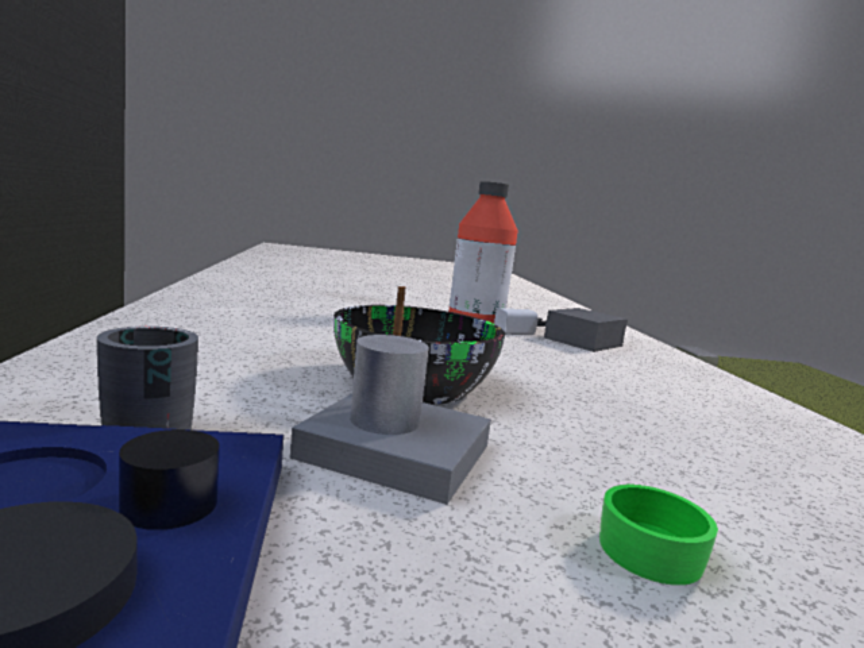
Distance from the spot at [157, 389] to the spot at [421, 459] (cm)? 11.2
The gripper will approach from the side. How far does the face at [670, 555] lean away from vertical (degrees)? 3
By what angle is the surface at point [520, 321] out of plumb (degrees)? 3
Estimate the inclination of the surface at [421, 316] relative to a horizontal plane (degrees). 82
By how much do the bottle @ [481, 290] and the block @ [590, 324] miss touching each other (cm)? 4.8
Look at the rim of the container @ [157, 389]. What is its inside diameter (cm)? 3.1
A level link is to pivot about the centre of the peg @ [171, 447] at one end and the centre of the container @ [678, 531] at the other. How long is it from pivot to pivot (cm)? 16.5
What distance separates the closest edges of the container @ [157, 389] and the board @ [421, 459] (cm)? 4.7
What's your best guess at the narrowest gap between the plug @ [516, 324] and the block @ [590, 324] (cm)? 0.6
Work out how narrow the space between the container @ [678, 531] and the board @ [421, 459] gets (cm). 5.7
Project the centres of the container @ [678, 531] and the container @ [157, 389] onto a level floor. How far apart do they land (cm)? 21.4
